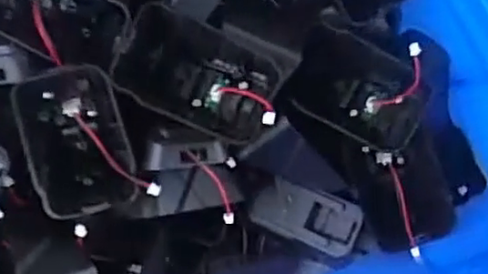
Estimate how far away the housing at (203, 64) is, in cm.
28.6
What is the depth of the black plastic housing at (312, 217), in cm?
34.7
